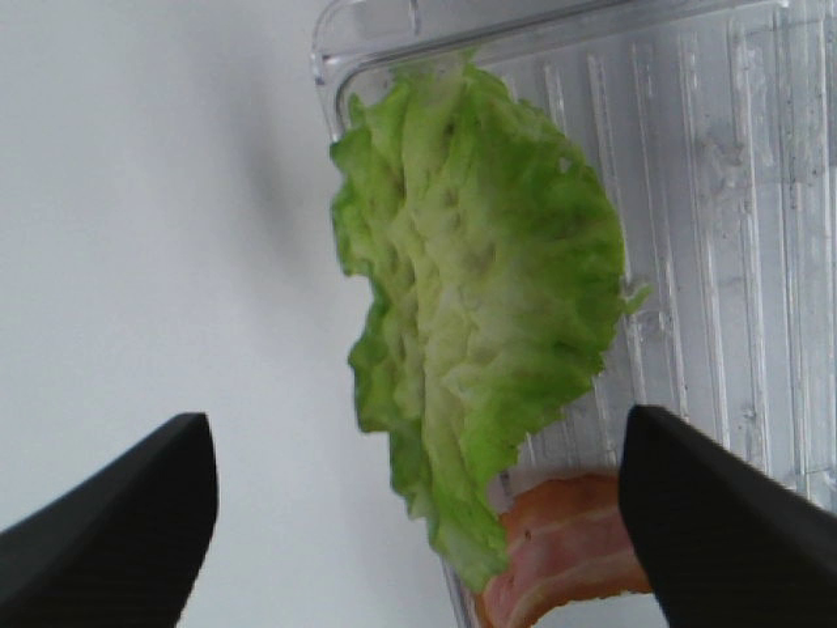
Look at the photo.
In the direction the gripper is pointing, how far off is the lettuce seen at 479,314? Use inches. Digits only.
2.1

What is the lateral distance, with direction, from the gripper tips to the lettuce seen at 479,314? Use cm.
right: 1.7

